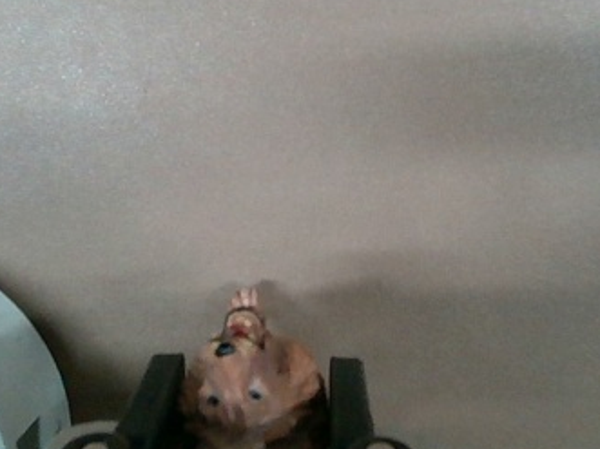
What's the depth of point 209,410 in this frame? around 0.142 m
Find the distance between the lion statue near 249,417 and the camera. around 0.140 m
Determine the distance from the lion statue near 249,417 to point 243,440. around 0.005 m
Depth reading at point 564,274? around 0.204 m
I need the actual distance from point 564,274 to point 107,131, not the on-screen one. around 0.139 m
